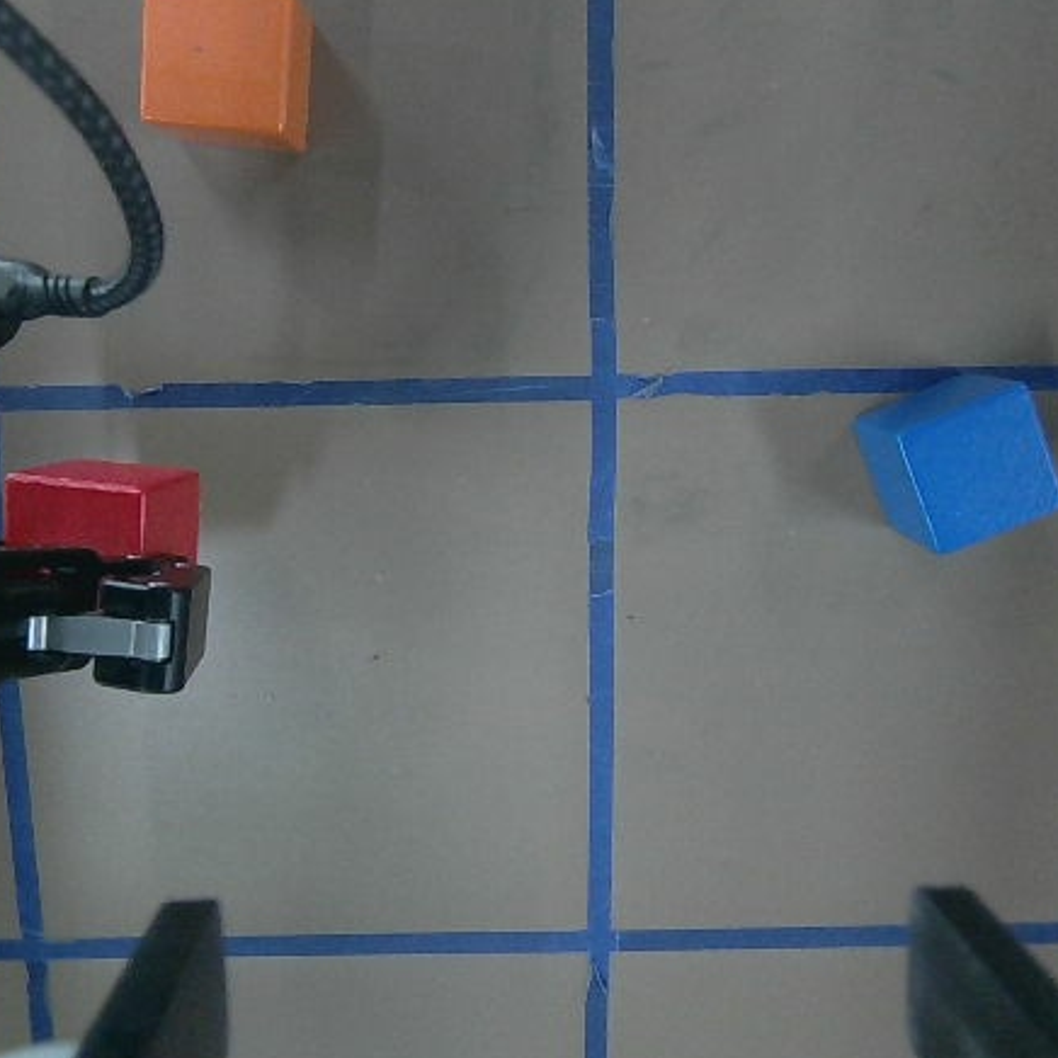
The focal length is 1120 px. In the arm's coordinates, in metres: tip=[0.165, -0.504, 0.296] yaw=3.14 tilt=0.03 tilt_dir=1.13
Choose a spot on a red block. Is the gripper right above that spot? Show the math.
Red block: at (117, 510)
Where the gripper would land: (517, 567)
Gap right in the image ≈ -0.124 m
Gap up in the image ≈ 0.038 m
Image right, in the arm's axes = (cos(yaw), sin(yaw)) = (cos(3.14), sin(3.14)) = (-1.000, 0.002)
Image up, in the arm's axes = (-sin(yaw), cos(yaw)) = (-0.002, -1.000)
Move = gap right × image right + gap up × image up = -0.124 × (-1.000, 0.002) + 0.038 × (-0.002, -1.000) = (0.124, -0.038) m
Target = tip + move = (0.165, -0.504) + (0.124, -0.038) = (0.289, -0.542) m
Length of the move = √(0.124² + (-0.038)²) = 0.130 m
Lined up (within 0.02 m)? 0.130 ≥ 0.02, so no
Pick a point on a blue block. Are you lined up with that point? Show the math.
Blue block: at (959, 457)
Where the gripper would land: (517, 567)
Gap right in the image ≈ 0.157 m
Gap up in the image ≈ 0.046 m
Image right, in the arm's axes = (cos(yaw), sin(yaw)) = (cos(3.14), sin(3.14)) = (-1.000, 0.002)
Image up, in the arm's axes = (-sin(yaw), cos(yaw)) = (-0.002, -1.000)
Move = gap right × image right + gap up × image up = 0.157 × (-1.000, 0.002) + 0.046 × (-0.002, -1.000) = (-0.157, -0.046) m
Target = tip + move = (0.165, -0.504) + (-0.157, -0.046) = (0.008, -0.550) m
Length of the move = √((-0.157)² + (-0.046)²) = 0.164 m
Lined up (within 0.02 m)? 0.164 ≥ 0.02, so no
